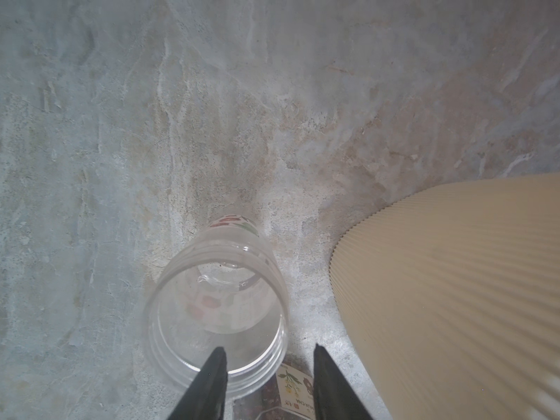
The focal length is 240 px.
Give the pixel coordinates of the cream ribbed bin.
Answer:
(472, 291)

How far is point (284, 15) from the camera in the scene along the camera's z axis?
237 mm

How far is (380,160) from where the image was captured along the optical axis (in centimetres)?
26.7

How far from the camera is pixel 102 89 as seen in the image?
219 mm

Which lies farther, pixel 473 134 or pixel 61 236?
pixel 473 134

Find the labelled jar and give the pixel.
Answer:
(215, 320)

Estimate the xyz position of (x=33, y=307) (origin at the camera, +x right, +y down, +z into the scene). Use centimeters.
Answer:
(-25.5, 9.3, 22.8)

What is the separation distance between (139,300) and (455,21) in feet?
1.425

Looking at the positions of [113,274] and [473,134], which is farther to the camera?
[473,134]

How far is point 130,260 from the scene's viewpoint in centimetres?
23.7

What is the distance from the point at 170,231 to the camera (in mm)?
240

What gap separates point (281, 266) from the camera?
0.862 feet

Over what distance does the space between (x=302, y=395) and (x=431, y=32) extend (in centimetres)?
37.9

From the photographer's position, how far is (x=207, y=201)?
0.798 ft

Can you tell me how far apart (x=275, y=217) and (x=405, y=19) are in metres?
0.233

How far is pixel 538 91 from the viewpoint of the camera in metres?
0.280

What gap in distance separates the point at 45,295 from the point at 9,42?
22.2 cm

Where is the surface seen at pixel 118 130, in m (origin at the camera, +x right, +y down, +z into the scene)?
(-0.156, -0.071, 0.224)
